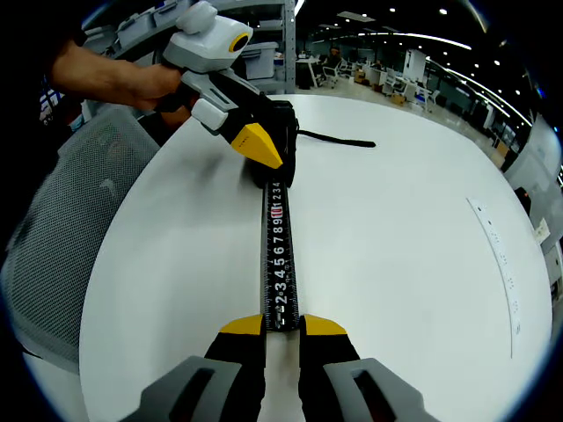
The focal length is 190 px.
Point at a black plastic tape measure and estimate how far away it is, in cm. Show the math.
Location: (278, 265)
Opposite edges: (262, 256), (292, 254)
Size in pixels = √((292 − 262)² + (256 − 254)²) = 30 px
True size ≈ 2.2 cm
Distance from the camera = focal length × true size / size in pixels = 190 × 2.2 / 30 = 13.9 cm
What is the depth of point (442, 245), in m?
0.16
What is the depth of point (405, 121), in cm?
39.5
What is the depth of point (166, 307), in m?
0.13
